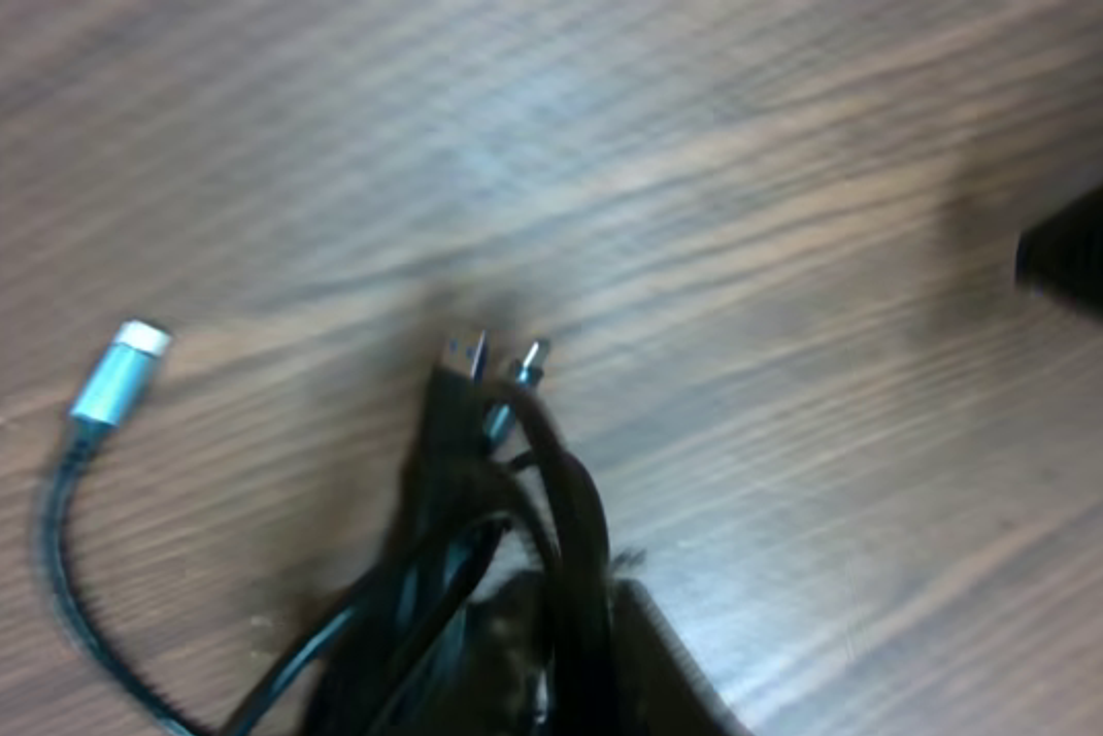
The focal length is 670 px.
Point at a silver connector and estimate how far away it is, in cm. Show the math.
Pixel: (124, 370)
Edges: (92, 421), (152, 327)
Apparent span = sqrt((152 - 92)**2 + (421 - 327)**2) = 112 px
Physical span ~ 3.0 cm
Distance from the camera = focal length * physical span / apparent span = 670 * 3.0 / 112 = 17.9 cm
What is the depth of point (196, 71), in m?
0.174
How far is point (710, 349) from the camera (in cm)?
20.4
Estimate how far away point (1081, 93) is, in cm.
21.0
